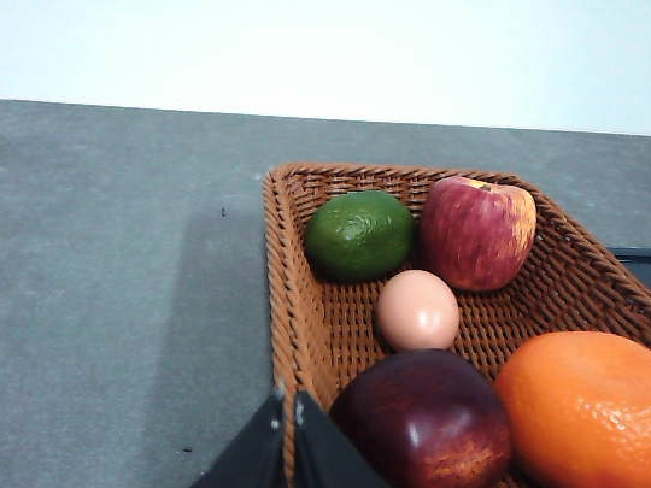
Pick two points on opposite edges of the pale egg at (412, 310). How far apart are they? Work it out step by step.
True span ~ 4.4 cm
Edge pixels: (375, 312), (458, 308)
Apparent span = sqrt((458 - 375)**2 + (312 - 308)**2) = 83 px
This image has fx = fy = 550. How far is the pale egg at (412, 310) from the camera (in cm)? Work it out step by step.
Distance = focal length * true span / apparent span = 550 * 4.4 / 83 = 29.2 cm
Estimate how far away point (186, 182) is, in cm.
51.7
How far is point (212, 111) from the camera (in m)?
0.710
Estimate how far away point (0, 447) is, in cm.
24.9
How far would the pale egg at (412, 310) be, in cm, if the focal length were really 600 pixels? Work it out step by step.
Distance = focal length * true span / apparent span = 600 * 4.4 / 83 = 31.8 cm
